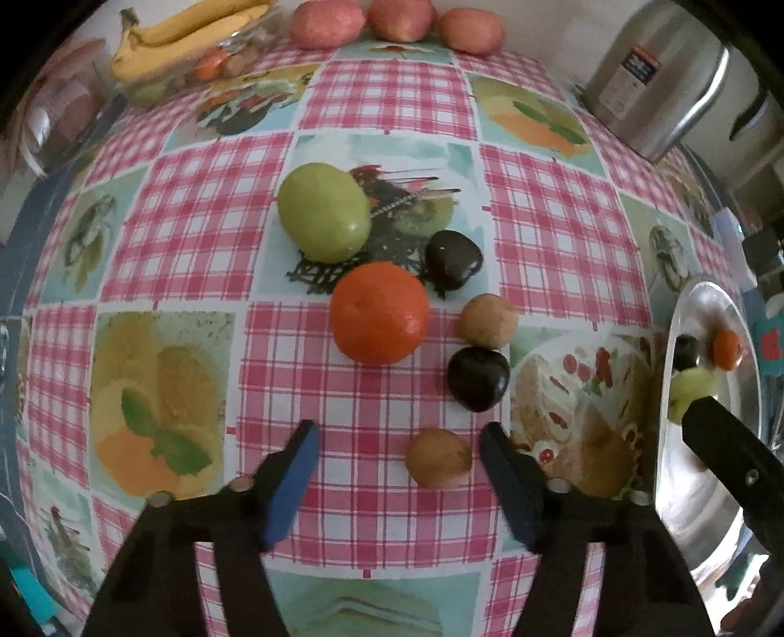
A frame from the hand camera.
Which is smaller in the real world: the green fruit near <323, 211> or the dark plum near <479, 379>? The dark plum
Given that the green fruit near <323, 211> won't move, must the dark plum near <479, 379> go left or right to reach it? Left
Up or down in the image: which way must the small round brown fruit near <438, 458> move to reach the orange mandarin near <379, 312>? Up
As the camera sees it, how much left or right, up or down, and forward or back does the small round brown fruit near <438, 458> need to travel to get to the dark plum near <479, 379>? Right by 0.7 inches; up by 1.1 inches; forward by 0.4 inches
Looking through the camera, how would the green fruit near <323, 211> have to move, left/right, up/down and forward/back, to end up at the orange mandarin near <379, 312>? Right by 0.9 inches; down by 1.6 inches; back by 0.2 inches
